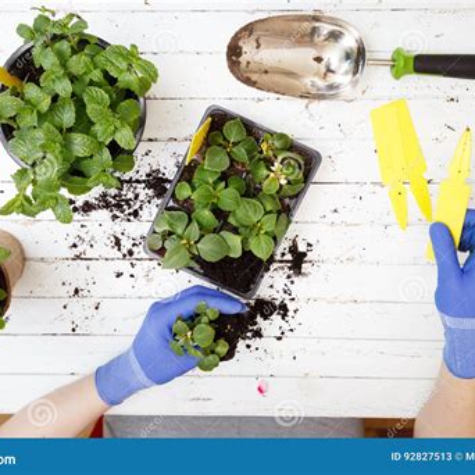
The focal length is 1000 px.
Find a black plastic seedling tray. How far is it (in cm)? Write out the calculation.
Location: (246, 264)
Opposite edges: (222, 288), (256, 122)
Size in pixels = sqrt((256 - 222)^2 + (288 - 122)^2) = 169 px
Real size: about 18.3 cm
Distance = focal length * real size / size in pixels = 1000 * 18.3 / 169 = 108.3 cm
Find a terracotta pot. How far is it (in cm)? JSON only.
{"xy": [13, 260], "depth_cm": 107.6}
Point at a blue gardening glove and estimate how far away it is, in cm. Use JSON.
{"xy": [472, 281], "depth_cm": 104.2}
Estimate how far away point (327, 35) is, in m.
1.071
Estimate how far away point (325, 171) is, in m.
1.103
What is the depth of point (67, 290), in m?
1.124
